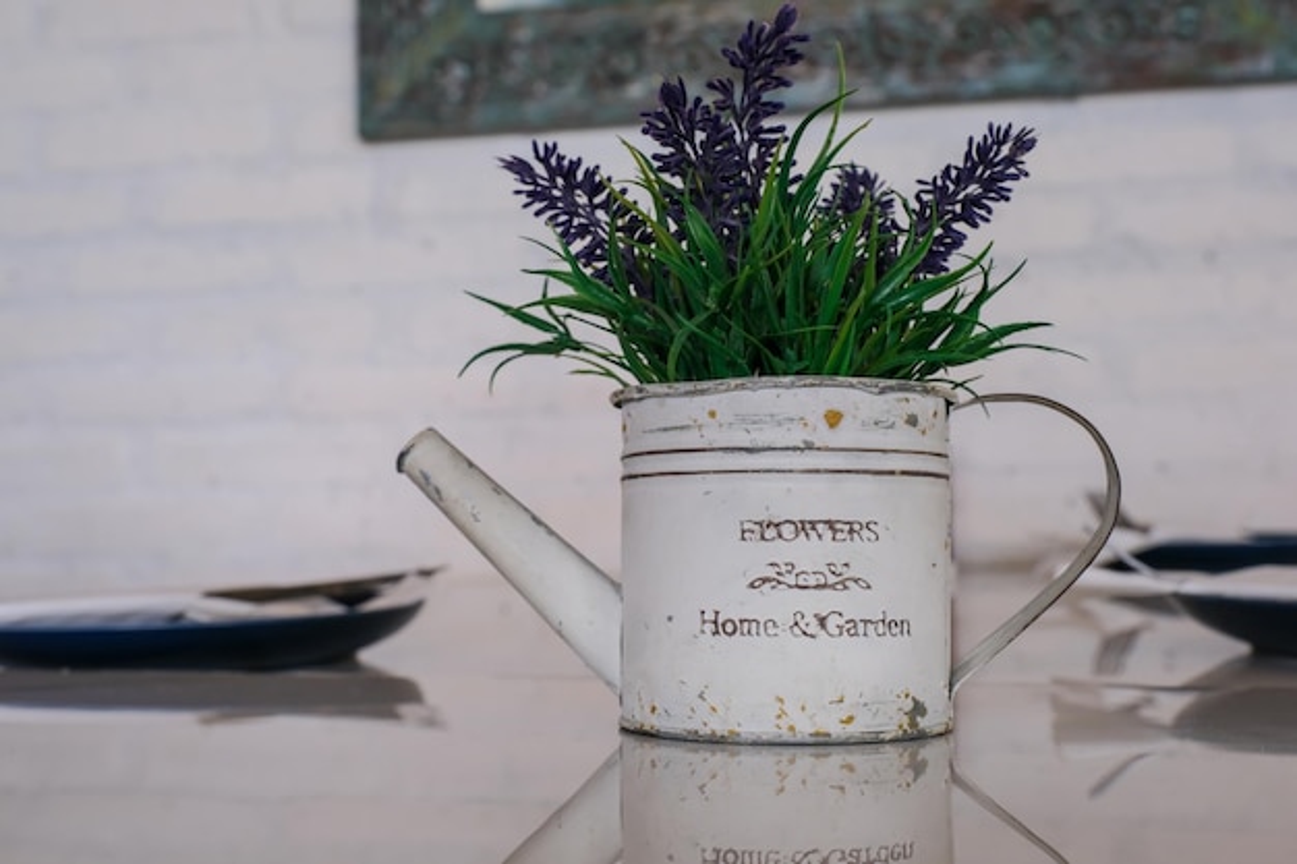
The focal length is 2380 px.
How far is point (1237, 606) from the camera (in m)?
1.072
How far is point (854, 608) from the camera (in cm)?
77.8
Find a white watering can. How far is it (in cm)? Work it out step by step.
Location: (765, 558)
Opposite edges: (398, 465), (1082, 570)
Apparent size = sqrt((1082 - 398)^2 + (570 - 465)^2) = 692 px
Real size: about 22.8 cm
Depth = focal length * real size / apparent size = 2380 * 22.8 / 692 = 78.4 cm
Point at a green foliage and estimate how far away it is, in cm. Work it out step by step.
Location: (765, 289)
Opposite edges: (479, 297), (1018, 272)
Apparent size = sqrt((1018 - 479)^2 + (297 - 272)^2) = 540 px
Real size: about 18.0 cm
Depth = focal length * real size / apparent size = 2380 * 18.0 / 540 = 79.3 cm
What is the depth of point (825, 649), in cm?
77.3
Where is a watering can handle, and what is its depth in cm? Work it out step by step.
Location: (1076, 562)
Opposite edges: (954, 690), (1088, 421)
Apparent size = sqrt((1088 - 954)^2 + (690 - 421)^2) = 301 px
Real size: about 10.4 cm
Depth = focal length * real size / apparent size = 2380 * 10.4 / 301 = 82.2 cm
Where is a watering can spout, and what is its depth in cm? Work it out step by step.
Location: (523, 552)
Opposite edges: (413, 438), (620, 676)
Apparent size = sqrt((620 - 413)^2 + (676 - 438)^2) = 315 px
Real size: about 11.2 cm
Depth = focal length * real size / apparent size = 2380 * 11.2 / 315 = 84.6 cm
